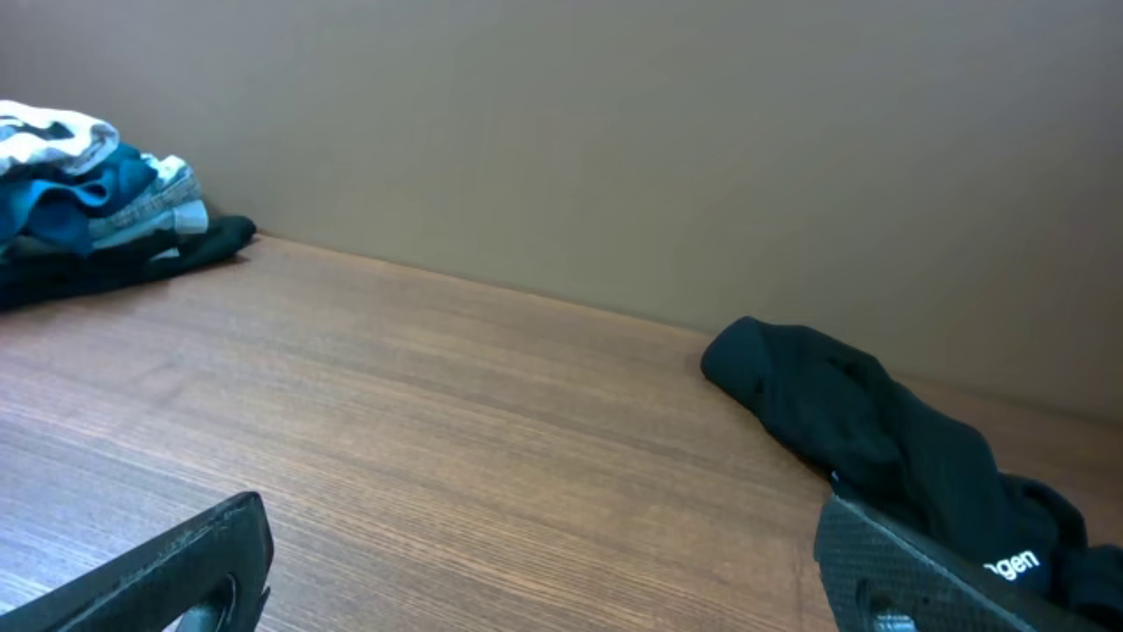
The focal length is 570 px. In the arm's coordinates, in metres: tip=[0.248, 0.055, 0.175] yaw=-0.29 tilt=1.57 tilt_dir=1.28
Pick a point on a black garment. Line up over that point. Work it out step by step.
Black garment: pixel (906, 459)
Spot straight below the gripper: below the image
Gap right in the image ≈ 0.241 m
Gap up in the image ≈ 0.220 m
Image right, in the arm's axes = (cos(yaw), sin(yaw)) = (cos(-0.29), sin(-0.29)) = (0.958, -0.286)
Image up, in the arm's axes = (-sin(yaw), cos(yaw)) = (0.286, 0.958)
Move = gap right × image right + gap up × image up = 0.241 × (0.958, -0.286) + 0.220 × (0.286, 0.958) = (0.294, 0.142) m
Target = tip + move = (0.248, 0.055) + (0.294, 0.142) = (0.542, 0.197) m
Distance to move = √(0.294² + 0.142²) = 0.326 m
Lined up before the move (within 0.02 m)? 0.326 ≥ 0.02, so no
